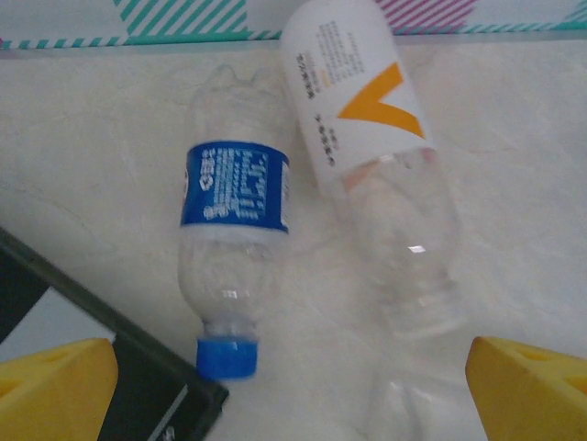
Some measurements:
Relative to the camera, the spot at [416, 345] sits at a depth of 8.4 inches.
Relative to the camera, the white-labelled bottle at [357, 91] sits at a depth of 7.0 inches.
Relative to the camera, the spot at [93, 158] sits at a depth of 9.1 inches.
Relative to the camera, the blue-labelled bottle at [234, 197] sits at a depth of 6.7 inches.
